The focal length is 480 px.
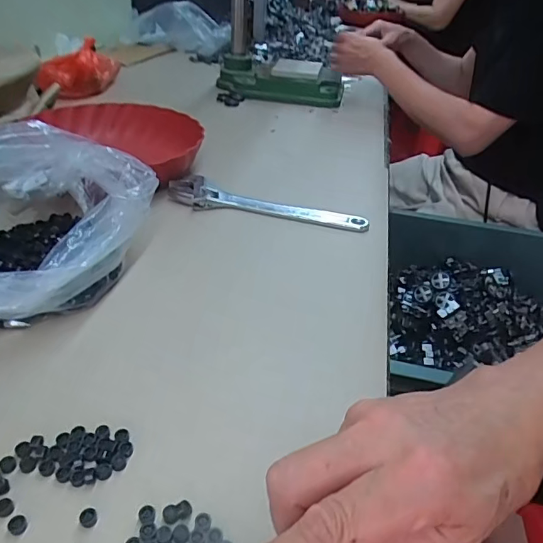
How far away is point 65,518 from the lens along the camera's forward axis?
0.268 metres

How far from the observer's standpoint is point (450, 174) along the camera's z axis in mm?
1021

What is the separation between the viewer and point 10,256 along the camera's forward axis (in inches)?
16.09

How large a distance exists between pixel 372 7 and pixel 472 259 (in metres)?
1.208

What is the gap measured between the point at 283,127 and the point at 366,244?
13.67 inches

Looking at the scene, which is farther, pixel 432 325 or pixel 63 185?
pixel 432 325

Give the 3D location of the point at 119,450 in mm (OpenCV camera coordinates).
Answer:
(-96, 112, 299)

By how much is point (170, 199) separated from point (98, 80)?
0.448m

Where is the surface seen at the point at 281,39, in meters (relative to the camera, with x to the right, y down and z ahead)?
(0.028, -0.626, 1.290)

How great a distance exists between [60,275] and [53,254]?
0.87 inches

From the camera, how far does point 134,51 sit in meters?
1.168

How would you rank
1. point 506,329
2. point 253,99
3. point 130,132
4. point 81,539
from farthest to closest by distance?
point 253,99 > point 130,132 > point 506,329 > point 81,539

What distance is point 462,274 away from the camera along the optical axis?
0.709m

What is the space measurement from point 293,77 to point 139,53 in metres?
0.482

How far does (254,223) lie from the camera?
1.829 feet

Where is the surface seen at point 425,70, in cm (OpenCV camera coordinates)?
(35.7, -46.7, 110.4)

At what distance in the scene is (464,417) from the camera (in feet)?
0.680

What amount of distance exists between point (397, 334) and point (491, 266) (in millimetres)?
186

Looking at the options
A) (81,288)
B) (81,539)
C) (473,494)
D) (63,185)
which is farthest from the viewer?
(63,185)

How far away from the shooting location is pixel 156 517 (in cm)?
26.7

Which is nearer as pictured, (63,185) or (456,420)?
(456,420)

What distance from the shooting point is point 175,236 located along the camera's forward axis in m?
0.541

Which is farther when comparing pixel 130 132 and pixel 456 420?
pixel 130 132
